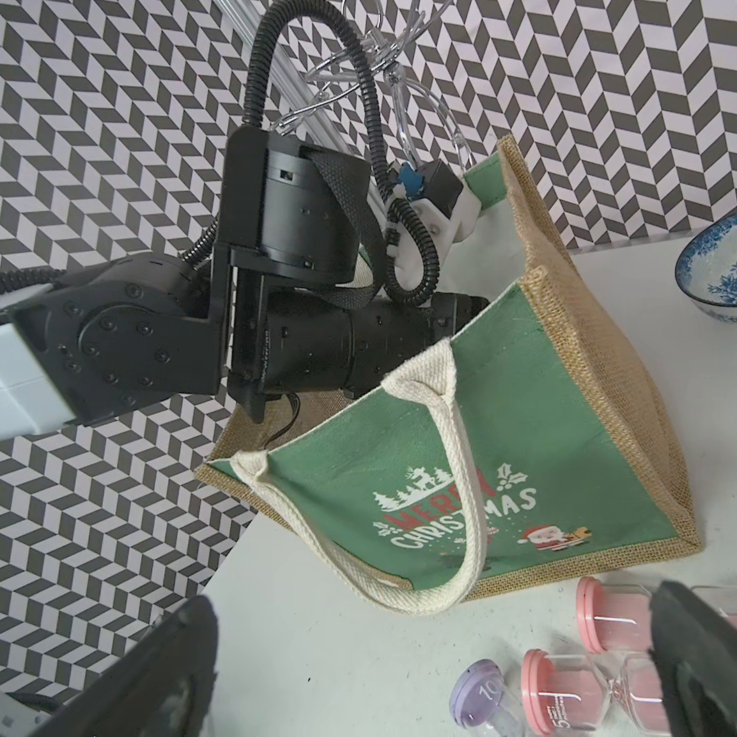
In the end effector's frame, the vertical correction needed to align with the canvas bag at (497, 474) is 3.1 inches down.
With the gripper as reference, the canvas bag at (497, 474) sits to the right.
